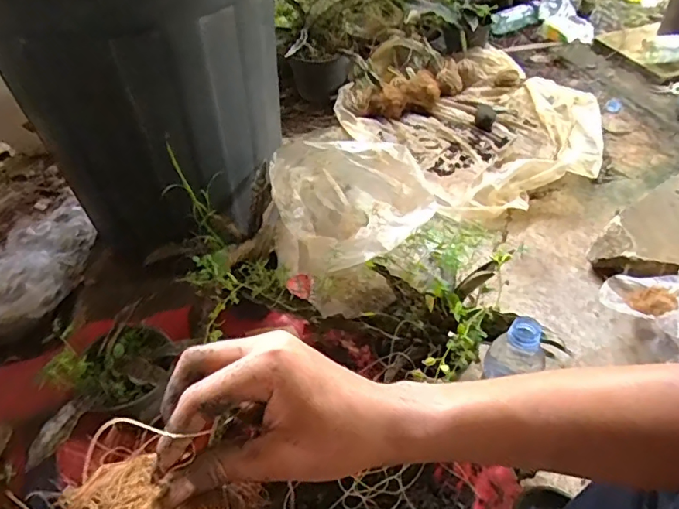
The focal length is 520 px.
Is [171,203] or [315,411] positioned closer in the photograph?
[315,411]

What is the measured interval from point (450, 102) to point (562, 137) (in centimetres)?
29.7

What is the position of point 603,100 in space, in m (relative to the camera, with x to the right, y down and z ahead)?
(0.670, -0.392, 1.310)

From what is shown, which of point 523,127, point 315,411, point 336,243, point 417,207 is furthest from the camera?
point 523,127

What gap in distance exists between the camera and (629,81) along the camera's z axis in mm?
1384

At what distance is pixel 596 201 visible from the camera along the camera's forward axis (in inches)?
41.97

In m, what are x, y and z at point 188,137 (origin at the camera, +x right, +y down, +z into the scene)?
(-0.221, -0.172, 0.757)

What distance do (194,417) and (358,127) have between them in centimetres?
111.8

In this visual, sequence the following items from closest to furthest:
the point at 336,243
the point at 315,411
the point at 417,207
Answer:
the point at 315,411
the point at 336,243
the point at 417,207

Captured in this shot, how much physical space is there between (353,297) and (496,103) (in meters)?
0.91

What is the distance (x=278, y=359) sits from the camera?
25.1cm

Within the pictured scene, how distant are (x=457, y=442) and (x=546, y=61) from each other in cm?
152.8

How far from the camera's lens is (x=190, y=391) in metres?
0.25

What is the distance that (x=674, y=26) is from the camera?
4.719ft

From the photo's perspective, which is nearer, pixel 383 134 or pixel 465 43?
pixel 383 134

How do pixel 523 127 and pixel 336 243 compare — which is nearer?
pixel 336 243

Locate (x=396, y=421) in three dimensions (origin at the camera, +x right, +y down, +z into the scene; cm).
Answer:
(2.9, 8.5, 26.4)

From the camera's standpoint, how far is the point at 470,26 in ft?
4.70

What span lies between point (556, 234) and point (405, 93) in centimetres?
54.7

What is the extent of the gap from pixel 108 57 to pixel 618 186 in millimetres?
997

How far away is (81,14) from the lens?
2.025 ft

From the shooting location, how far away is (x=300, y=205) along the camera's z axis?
2.345ft

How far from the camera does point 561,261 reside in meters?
0.95
